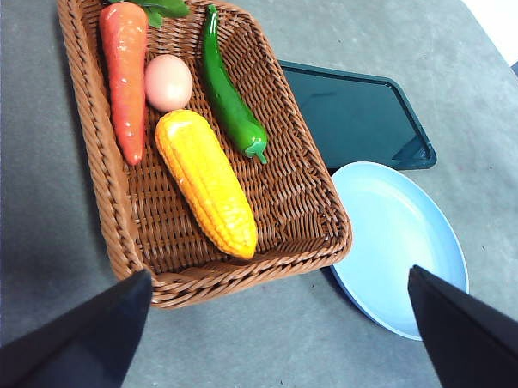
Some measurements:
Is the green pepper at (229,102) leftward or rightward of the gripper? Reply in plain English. In this image, the green pepper at (229,102) sits on the gripper's left.
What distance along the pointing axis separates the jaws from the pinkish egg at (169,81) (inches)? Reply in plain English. To be level with the pinkish egg at (169,81), the gripper must still advance 9.9 in.
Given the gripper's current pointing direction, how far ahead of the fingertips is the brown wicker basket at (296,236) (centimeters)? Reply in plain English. Measured along the approach axis, the fingertips are short of the brown wicker basket at (296,236) by 21.4 cm.
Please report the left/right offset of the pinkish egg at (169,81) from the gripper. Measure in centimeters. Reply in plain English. Lining my fingers up with the pinkish egg at (169,81) takes a sideways move of 10.0 cm left.
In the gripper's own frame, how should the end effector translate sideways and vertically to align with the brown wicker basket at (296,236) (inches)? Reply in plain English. To center the brown wicker basket at (296,236) on the tool axis, the gripper moves 0.5 in right and 3.9 in down.
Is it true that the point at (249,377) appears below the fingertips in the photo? Yes.
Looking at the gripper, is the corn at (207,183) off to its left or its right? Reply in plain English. Measured against the claw, the corn at (207,183) lies left.
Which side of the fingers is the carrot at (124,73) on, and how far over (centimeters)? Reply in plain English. To line the gripper up with the carrot at (124,73), it needs to move 13.0 cm left.
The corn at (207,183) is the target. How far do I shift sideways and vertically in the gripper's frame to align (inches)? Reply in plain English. The alignment correction needed for the corn at (207,183) in the gripper frame is 2.3 in left and 1.4 in down.
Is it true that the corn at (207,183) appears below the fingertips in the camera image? No.
